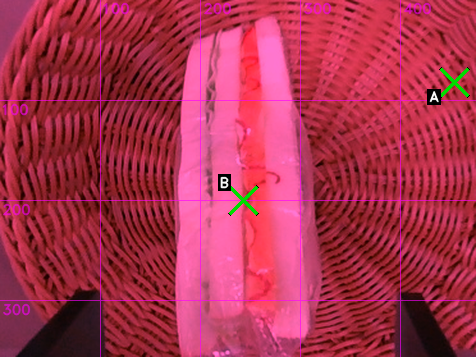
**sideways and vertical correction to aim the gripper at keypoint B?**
0.6 centimeters left, 2.4 centimeters up.

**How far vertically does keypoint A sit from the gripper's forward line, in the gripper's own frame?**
6.6 centimeters up.

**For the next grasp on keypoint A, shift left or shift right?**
Right.

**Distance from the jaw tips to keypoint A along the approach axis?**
About 11.2 centimeters.

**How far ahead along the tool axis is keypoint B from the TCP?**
About 3.4 centimeters.

